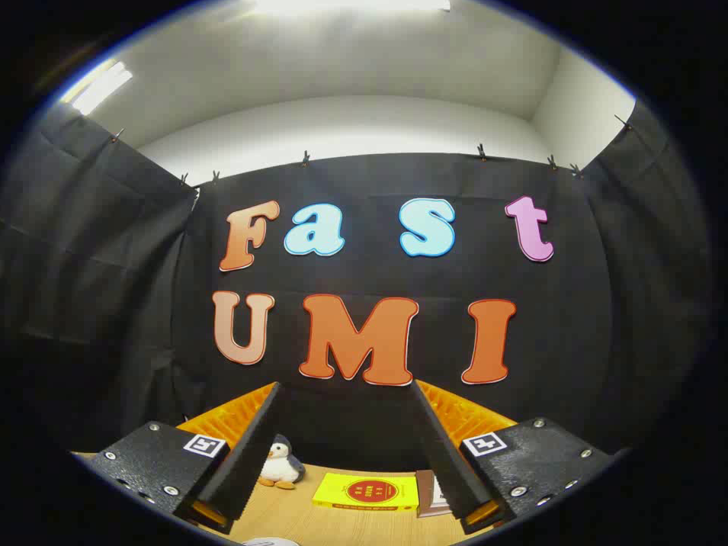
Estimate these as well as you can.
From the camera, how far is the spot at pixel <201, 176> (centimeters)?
Approx. 132.3cm
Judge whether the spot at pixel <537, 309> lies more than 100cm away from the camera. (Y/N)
N
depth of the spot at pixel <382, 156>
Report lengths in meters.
Approx. 0.948m
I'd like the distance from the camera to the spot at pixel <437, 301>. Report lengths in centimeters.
Approx. 73.1cm
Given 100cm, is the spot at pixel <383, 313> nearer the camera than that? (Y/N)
Y
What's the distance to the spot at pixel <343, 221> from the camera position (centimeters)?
Approx. 88.1cm
